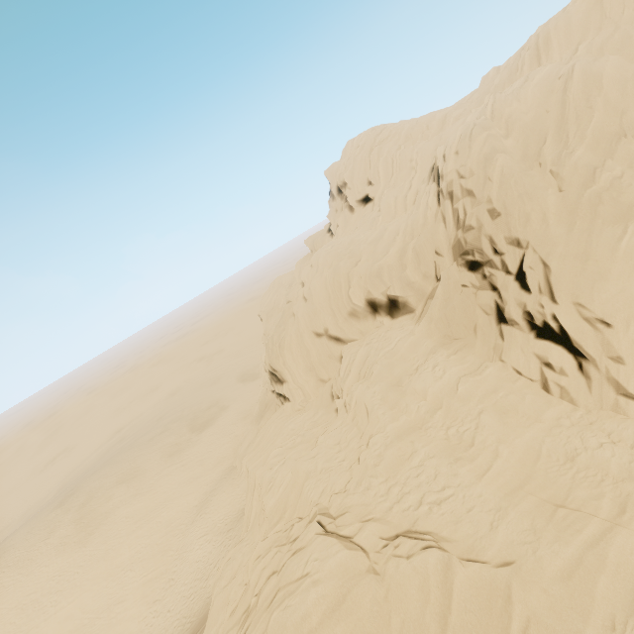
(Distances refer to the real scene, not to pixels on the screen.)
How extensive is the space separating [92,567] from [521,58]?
5830 centimetres

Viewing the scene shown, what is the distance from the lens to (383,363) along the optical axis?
1859 cm

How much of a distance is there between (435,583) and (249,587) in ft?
26.3

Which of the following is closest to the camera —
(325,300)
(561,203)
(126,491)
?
(561,203)

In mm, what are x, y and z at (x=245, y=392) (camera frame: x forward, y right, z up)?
(59875, -13565, -14314)

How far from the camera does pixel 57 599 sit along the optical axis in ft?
95.4

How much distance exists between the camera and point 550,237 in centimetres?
1500

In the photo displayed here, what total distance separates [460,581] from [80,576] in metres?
39.2

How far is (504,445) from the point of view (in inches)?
500

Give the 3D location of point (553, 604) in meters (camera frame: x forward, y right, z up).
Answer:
(7.88, 5.87, -7.15)

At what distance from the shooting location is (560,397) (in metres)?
14.5

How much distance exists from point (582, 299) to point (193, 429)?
53895 mm

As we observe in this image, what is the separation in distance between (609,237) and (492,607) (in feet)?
48.4

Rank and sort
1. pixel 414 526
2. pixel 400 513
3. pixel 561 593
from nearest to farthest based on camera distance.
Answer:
pixel 561 593, pixel 414 526, pixel 400 513

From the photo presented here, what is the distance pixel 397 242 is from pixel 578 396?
12.6 metres

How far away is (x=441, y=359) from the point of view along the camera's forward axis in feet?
57.0

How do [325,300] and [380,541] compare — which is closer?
[380,541]

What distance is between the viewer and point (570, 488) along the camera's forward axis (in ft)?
35.0

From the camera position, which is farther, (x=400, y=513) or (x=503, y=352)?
(x=503, y=352)

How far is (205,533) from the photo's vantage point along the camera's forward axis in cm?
3108

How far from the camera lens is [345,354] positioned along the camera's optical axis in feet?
72.2

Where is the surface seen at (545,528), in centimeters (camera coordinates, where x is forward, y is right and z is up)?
(917, 661, -612)

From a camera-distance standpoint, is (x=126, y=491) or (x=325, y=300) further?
(x=126, y=491)
